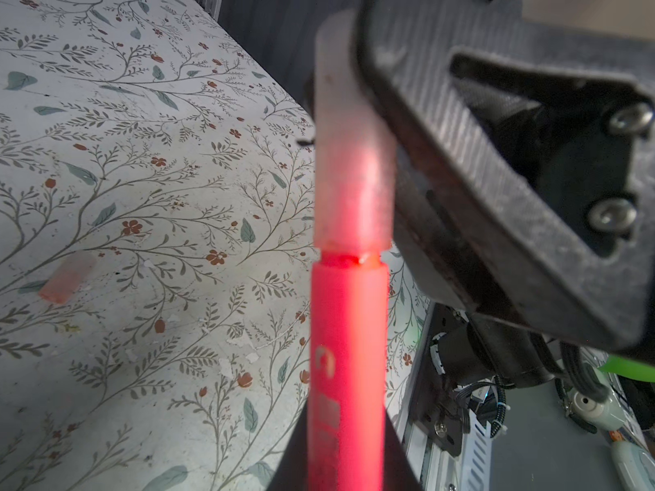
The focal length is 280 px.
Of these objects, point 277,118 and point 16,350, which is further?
point 277,118

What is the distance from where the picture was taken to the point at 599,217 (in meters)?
0.058

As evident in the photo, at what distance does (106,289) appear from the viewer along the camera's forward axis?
0.740 feet

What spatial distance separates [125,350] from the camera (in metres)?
0.210

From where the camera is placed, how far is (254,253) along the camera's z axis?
0.315 metres

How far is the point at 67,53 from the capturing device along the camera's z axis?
0.335 m

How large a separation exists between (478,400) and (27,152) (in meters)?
0.552

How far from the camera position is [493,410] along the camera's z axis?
36.7 centimetres

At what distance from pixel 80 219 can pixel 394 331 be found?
34.0 centimetres

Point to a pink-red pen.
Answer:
(347, 361)

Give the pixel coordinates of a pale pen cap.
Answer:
[351,192]

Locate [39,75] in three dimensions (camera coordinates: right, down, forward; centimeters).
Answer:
(-29.5, -16.3, 30.0)

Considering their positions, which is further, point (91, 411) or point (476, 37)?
point (91, 411)

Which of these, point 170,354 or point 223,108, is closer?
point 170,354

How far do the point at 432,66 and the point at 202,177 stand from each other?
0.339 meters

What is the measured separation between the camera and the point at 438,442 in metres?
0.293

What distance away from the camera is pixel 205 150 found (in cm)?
36.2

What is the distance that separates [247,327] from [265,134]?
12.00 inches

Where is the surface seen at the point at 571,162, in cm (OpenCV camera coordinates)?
(6.0, -1.9, 6.4)
